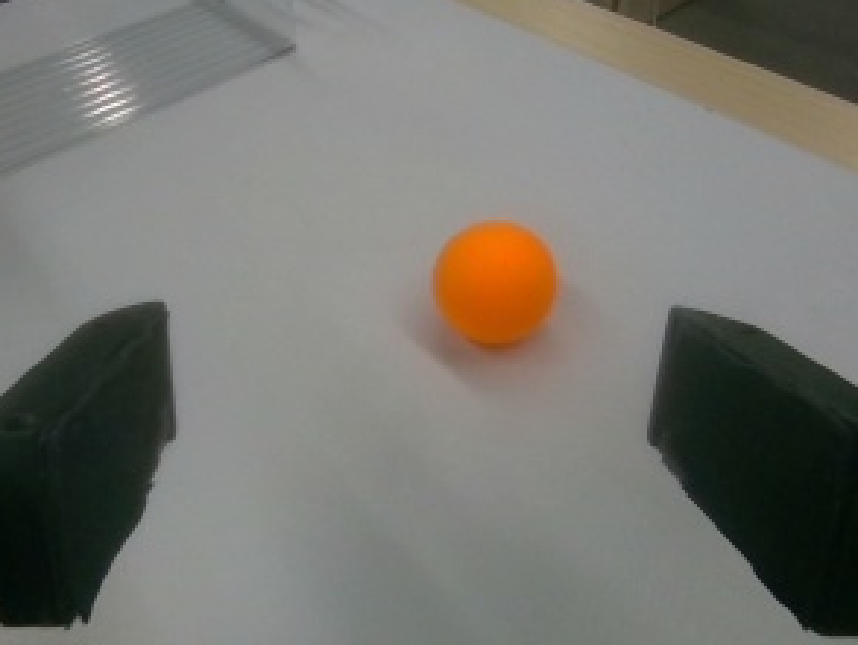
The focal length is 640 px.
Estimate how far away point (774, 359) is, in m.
0.08
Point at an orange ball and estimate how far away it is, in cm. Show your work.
Location: (493, 277)
Endpoints: (446, 245), (544, 319)
Span in the image = sqrt((544 - 446)**2 + (319 - 245)**2) = 123 px
Physical span ~ 4.0 cm
Distance from the camera = focal length * physical span / span in the image = 640 * 4.0 / 123 = 20.8 cm
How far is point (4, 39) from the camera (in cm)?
37.0
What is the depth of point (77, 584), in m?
0.07
